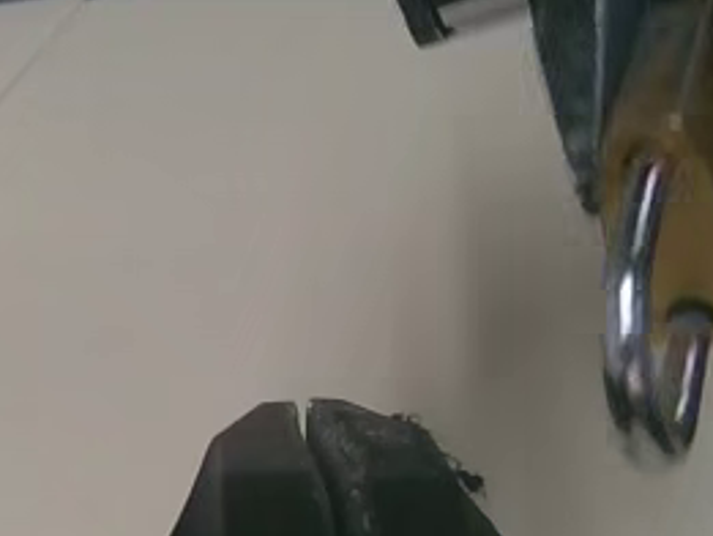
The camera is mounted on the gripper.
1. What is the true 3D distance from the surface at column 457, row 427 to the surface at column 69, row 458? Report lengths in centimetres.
approx. 10.1 centimetres
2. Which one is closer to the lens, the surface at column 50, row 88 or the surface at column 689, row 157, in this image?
the surface at column 689, row 157
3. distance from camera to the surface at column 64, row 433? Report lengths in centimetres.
approx. 28.3 centimetres
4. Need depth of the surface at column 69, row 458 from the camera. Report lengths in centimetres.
approx. 27.5 centimetres
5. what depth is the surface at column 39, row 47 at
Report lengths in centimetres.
approx. 56.5 centimetres
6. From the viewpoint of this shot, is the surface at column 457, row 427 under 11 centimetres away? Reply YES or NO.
NO
